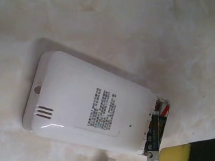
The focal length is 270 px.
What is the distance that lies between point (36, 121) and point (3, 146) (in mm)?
26

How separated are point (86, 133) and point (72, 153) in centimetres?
2.5

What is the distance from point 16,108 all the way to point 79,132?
0.043 m

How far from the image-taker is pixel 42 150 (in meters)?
0.170

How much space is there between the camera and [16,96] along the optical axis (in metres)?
0.158

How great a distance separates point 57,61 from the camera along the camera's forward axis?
16.2 centimetres

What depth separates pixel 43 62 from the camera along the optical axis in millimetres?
165

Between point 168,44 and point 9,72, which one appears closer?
point 9,72

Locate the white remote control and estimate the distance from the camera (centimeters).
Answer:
(85,104), 17.1 centimeters

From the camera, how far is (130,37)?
0.222 m

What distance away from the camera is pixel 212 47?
30.6cm

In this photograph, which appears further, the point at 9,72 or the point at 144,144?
the point at 144,144

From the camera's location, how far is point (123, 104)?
0.634 ft

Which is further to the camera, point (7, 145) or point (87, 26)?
point (87, 26)

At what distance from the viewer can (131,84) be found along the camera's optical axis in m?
0.202

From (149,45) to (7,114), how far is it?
0.136 m

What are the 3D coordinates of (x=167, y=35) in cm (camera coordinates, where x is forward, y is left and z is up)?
(25.4, -5.2, 4.0)

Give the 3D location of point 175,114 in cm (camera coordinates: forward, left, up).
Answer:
(26.7, -6.4, -3.3)
